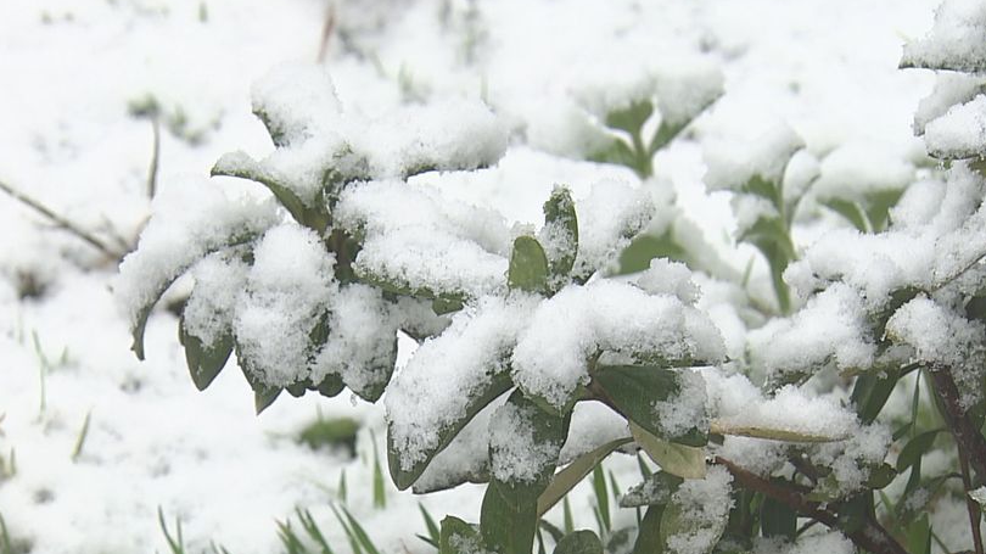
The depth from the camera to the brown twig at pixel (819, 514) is 53.6 cm.
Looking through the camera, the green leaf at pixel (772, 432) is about 49.4 cm away.
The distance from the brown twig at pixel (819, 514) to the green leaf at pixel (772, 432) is 5.3 cm.
